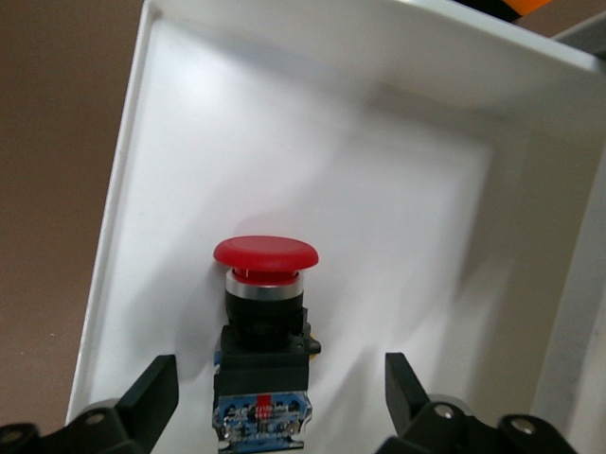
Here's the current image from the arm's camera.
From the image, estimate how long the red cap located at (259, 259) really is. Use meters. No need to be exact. 0.04 meters
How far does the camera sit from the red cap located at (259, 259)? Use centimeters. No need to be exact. 13 centimeters
